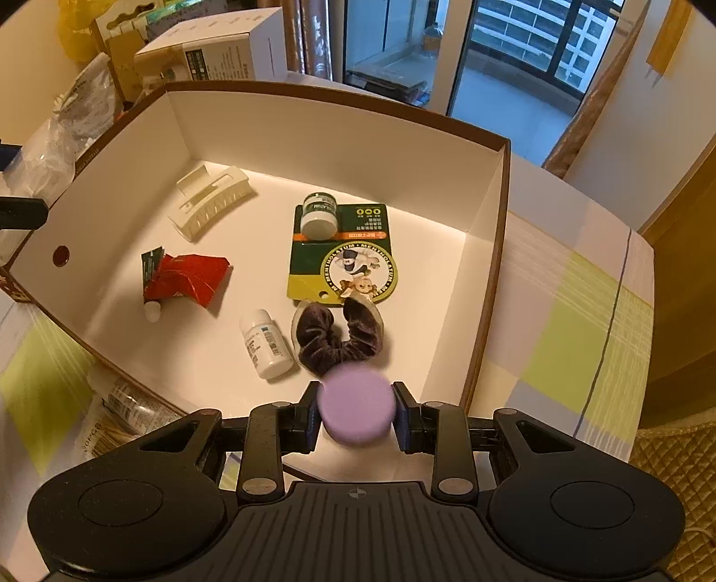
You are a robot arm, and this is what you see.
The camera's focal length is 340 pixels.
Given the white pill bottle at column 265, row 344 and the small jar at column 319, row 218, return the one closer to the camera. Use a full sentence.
Measured from the camera, the closer of the white pill bottle at column 265, row 344 and the small jar at column 319, row 218 is the white pill bottle.
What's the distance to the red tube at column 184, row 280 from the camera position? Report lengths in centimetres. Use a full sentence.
Measured from the camera, the red tube at column 184, row 280 is 26.0 cm away.
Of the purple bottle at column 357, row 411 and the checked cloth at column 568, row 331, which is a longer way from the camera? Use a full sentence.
Comparing the checked cloth at column 568, row 331 and the purple bottle at column 357, row 411, the more distant object is the checked cloth.
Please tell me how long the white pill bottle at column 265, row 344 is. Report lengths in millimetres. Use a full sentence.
Physically, the white pill bottle at column 265, row 344 is about 54 mm in length.
